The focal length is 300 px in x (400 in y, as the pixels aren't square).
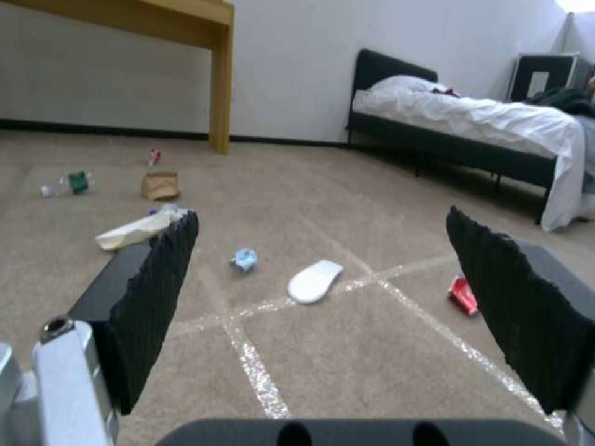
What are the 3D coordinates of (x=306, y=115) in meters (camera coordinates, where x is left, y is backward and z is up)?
(-0.083, -3.068, 0.819)

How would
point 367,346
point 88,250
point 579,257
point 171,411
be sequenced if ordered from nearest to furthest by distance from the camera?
point 171,411, point 367,346, point 88,250, point 579,257

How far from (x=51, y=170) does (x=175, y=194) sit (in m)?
0.653

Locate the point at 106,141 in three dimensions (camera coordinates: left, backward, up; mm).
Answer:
(1314, -2061, 420)

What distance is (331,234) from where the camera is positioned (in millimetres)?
1299

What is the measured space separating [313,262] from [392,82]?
2.668 metres

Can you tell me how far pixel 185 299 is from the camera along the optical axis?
31.12 inches

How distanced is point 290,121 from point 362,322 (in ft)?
7.835

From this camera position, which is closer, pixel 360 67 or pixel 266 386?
pixel 266 386

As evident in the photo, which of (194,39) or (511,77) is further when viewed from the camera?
(511,77)

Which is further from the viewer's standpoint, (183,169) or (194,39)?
(194,39)

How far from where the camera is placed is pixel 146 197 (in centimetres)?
132.0

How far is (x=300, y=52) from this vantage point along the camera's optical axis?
2.887 m

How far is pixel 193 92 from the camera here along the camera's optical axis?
2481mm

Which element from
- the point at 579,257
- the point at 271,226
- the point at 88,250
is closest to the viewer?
the point at 88,250

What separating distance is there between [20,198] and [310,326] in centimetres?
118.7

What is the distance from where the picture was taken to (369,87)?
3377 mm

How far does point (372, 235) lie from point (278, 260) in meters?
0.521

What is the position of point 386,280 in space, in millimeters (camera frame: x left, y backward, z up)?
(-302, -1034, -147)

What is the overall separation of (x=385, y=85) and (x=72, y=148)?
9.131 feet

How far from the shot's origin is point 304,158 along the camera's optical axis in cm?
261.7

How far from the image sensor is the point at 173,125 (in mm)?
2457

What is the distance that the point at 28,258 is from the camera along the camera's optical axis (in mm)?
836
